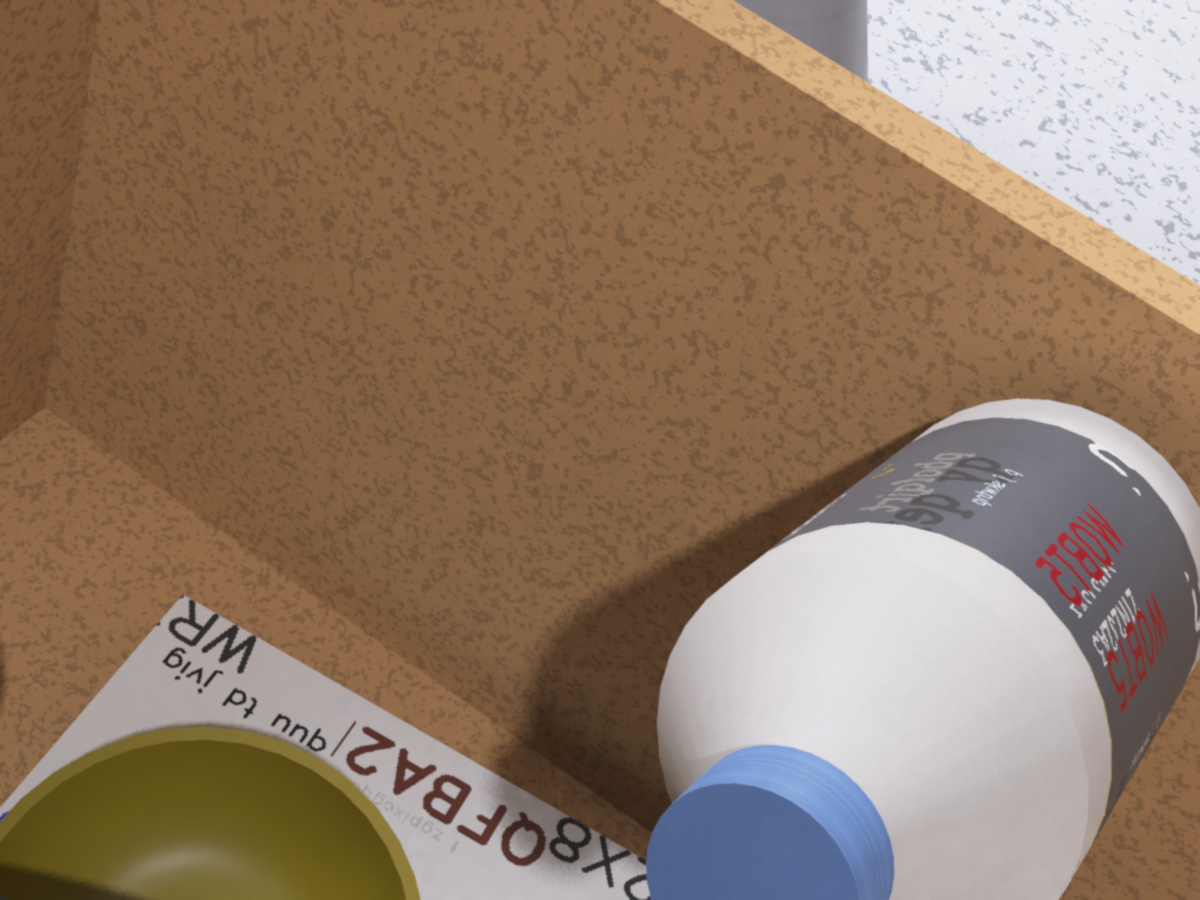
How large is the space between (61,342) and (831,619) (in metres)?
0.310

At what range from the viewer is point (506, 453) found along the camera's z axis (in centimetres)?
46.1

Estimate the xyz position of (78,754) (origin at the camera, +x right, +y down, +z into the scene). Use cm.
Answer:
(-12.3, 7.2, 46.4)

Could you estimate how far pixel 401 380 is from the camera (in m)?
0.465

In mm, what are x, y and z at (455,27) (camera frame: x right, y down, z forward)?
(-29, -86, 400)

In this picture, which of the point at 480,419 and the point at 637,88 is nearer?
the point at 637,88

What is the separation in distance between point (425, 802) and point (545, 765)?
1.70 inches

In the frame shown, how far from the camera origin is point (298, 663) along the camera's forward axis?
0.499 meters

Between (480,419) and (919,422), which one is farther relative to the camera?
(480,419)

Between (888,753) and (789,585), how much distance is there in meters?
0.031

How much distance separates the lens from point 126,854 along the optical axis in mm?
433

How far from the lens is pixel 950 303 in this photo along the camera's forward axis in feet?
1.232

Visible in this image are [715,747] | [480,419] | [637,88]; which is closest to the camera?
[715,747]

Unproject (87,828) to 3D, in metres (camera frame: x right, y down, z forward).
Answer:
(-0.112, 0.082, 0.428)

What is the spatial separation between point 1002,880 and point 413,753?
0.796ft

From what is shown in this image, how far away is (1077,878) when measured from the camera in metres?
0.442

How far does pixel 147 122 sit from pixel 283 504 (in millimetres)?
108

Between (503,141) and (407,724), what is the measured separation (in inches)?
6.38

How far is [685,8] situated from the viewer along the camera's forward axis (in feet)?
1.224

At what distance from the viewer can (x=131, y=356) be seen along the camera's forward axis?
51.3cm

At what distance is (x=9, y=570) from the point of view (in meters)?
0.506

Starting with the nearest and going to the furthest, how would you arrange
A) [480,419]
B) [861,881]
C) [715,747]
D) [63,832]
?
[861,881] → [715,747] → [63,832] → [480,419]
